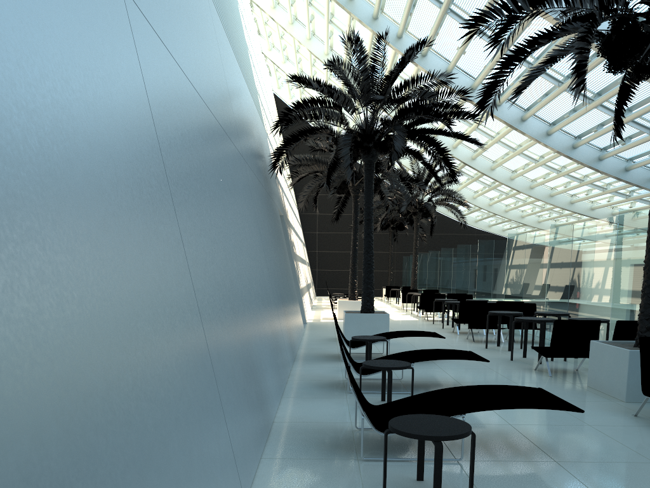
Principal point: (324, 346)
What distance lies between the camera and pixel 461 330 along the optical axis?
15492 millimetres

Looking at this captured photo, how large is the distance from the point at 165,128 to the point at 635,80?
22.6 ft

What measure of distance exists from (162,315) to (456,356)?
517 centimetres

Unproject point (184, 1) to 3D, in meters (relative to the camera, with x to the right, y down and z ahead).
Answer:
(-1.43, -3.50, 5.62)

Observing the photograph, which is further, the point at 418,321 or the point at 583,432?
the point at 418,321

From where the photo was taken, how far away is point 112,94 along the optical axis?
2.66m

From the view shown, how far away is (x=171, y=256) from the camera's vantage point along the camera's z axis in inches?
123

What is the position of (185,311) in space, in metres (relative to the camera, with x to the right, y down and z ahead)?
(-0.80, -0.21, 3.17)

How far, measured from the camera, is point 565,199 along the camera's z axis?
24233 millimetres

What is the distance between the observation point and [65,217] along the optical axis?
6.18ft

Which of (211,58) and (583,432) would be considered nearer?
(583,432)

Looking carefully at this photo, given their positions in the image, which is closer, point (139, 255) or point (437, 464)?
point (139, 255)

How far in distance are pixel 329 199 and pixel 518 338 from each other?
2529 cm

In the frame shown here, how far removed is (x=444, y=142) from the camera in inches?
942

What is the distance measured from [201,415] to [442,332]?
485 inches

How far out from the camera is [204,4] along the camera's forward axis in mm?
7359

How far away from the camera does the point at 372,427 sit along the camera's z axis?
4506 millimetres

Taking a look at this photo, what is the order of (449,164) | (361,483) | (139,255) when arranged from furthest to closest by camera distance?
(449,164)
(361,483)
(139,255)

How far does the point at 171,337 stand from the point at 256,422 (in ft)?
6.61

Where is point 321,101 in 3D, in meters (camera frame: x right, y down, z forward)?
(-0.08, -5.38, 12.13)

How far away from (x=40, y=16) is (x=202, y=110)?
3.48 meters

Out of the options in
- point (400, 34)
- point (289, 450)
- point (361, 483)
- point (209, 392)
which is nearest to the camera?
point (209, 392)

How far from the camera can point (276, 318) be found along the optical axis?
8176mm
